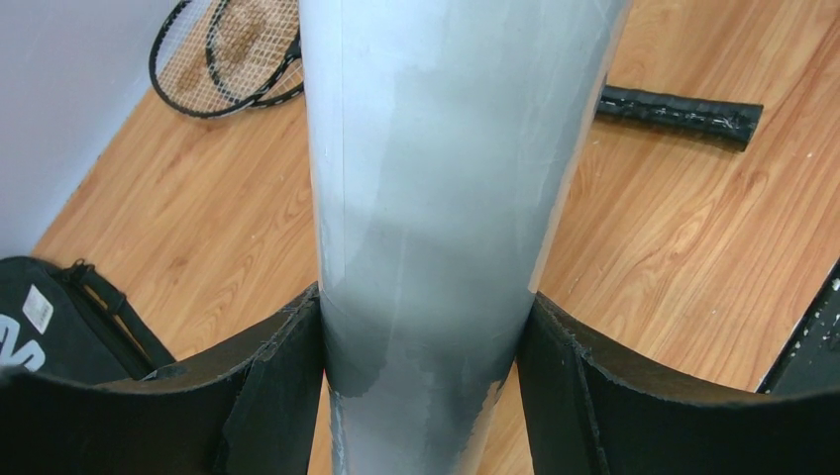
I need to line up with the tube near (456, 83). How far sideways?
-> right 0.6 cm
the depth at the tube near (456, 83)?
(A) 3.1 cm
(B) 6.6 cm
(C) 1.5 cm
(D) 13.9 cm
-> (B)
